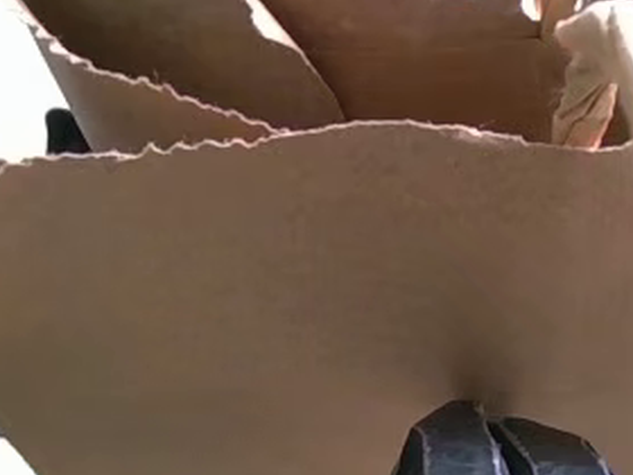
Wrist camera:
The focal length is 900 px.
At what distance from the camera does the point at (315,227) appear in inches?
3.4 inches
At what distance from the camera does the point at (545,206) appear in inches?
3.2 inches
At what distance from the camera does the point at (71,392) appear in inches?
4.0 inches
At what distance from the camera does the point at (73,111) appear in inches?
4.2 inches
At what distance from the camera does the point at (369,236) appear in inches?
3.4 inches
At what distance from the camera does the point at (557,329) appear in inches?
3.5 inches
